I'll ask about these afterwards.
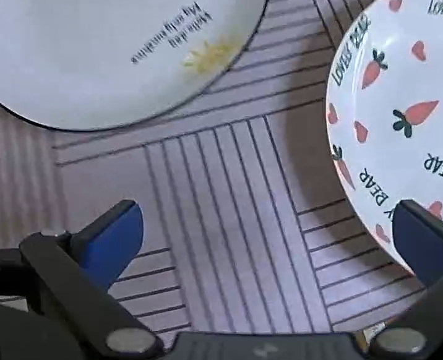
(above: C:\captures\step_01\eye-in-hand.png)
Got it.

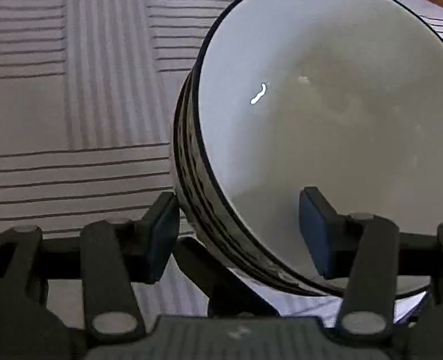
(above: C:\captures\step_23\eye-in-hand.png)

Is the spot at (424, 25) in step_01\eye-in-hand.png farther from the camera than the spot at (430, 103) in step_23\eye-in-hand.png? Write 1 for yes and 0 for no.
1
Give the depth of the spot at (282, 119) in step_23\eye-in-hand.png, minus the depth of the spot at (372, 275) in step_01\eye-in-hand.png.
-0.082 metres
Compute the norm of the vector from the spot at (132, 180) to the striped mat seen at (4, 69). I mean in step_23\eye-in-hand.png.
0.124 metres
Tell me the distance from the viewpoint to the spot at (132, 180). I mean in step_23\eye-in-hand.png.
0.282 metres
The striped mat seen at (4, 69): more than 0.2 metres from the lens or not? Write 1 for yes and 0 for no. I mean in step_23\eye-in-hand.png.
1
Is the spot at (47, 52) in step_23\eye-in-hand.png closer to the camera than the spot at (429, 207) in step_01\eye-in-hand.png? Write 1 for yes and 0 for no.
0
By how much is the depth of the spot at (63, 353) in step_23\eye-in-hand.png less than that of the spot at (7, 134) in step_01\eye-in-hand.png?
0.218 metres
